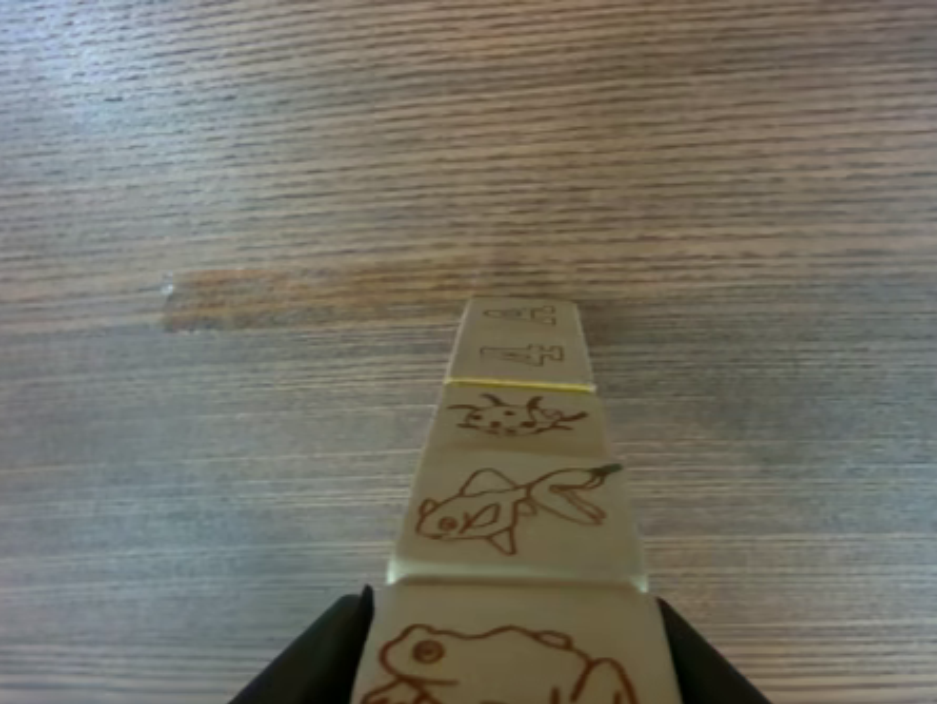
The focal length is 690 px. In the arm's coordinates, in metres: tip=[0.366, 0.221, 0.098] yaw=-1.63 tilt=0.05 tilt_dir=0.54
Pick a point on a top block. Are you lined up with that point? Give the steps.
Top block: pixel (521, 348)
Going straight down, the gripper lands at: (516, 357)
Gap right in the picture ≈ 0.002 m
Gap up in the picture ≈ 0.018 m
Picture right, in the arm's axes = (cos(yaw), sin(yaw)) = (cos(-1.63), sin(-1.63)) = (-0.059, -0.998)
Picture up, in the arm's axes = (-sin(yaw), cos(yaw)) = (0.998, -0.059)
Move = gap right × picture right + gap up × picture up = 0.002 × (-0.059, -0.998) + 0.018 × (0.998, -0.059) = (0.018, -0.003) m
New position = tip + move = (0.366, 0.221) + (0.018, -0.003) = (0.384, 0.218) m
Distance to move = √(0.018² + (-0.003)²) = 0.018 m
Lined up (within 0.02 m)? 0.018 < 0.02, so yes
